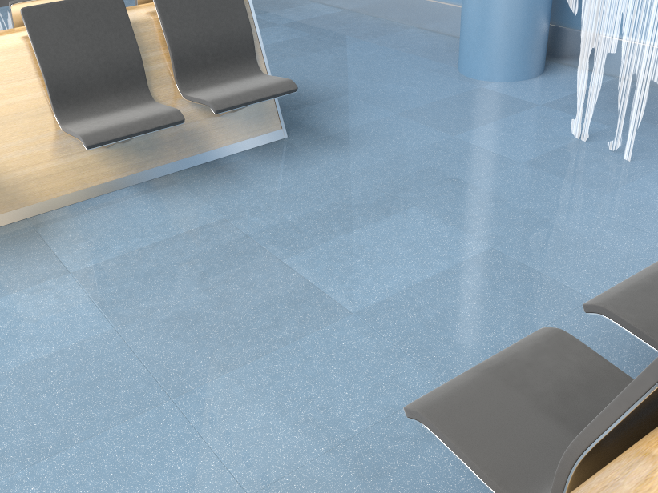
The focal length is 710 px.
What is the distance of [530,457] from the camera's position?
59.2 inches

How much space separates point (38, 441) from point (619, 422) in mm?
1706

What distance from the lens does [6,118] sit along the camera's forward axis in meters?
3.34

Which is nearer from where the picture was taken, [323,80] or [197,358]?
[197,358]

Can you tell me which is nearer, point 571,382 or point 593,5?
point 571,382

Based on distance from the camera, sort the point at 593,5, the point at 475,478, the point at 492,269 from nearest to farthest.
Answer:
the point at 475,478, the point at 492,269, the point at 593,5

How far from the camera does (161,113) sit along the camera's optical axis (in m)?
3.39

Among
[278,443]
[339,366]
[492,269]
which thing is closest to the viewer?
[278,443]

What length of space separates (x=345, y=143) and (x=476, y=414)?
2.63 metres

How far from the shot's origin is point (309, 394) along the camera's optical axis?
226 centimetres

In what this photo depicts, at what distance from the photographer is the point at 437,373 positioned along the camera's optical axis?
232 centimetres

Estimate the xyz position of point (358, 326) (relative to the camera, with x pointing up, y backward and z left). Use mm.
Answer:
(-288, -2562, -107)

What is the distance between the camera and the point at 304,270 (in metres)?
2.90

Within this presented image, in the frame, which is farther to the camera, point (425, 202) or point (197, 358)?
point (425, 202)

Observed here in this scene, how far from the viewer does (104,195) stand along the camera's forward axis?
11.8 feet

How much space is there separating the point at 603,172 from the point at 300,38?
10.8 feet

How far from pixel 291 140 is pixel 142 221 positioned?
44.6 inches

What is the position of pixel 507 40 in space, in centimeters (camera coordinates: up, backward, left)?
(134, -468, -116)

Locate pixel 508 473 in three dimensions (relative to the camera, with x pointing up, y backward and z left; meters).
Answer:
(-0.47, -1.47, -0.37)

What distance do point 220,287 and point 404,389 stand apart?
92 cm

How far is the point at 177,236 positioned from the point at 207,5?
135cm

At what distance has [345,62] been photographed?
212 inches

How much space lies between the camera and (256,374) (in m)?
2.36
